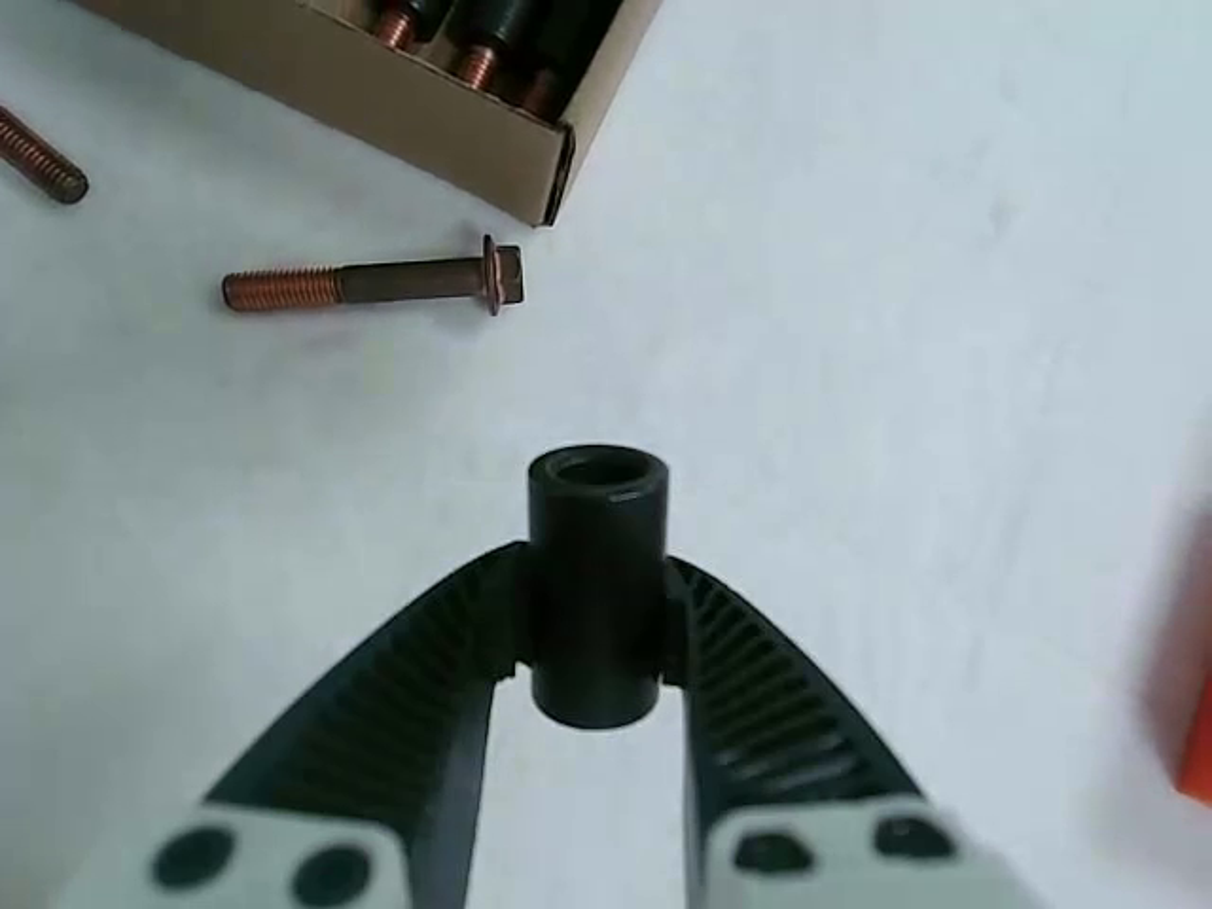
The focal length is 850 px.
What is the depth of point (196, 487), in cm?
21.3
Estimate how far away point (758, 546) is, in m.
0.236
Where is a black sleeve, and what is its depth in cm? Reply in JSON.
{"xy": [595, 508], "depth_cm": 11.9}
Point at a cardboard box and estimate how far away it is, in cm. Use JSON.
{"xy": [408, 116], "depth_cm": 20.8}
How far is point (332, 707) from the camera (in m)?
0.097
